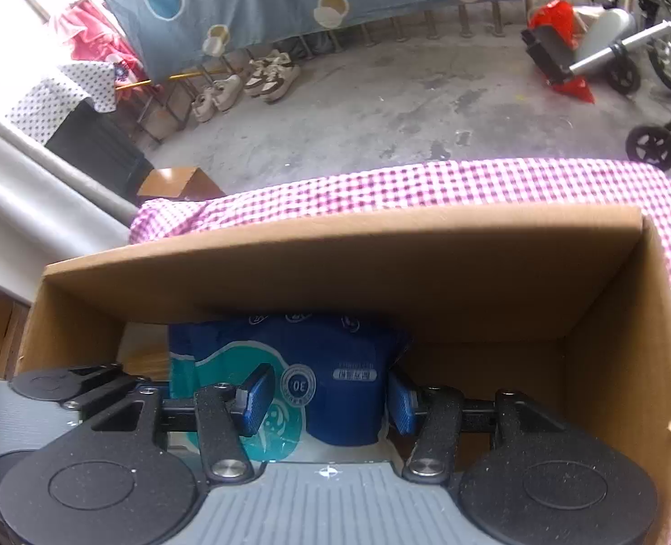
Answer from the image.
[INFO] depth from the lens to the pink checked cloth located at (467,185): 23 cm.
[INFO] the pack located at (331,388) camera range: 13 cm.
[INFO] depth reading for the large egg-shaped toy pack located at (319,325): Large egg-shaped toy pack not found.
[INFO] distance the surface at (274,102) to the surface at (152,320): 124 cm.
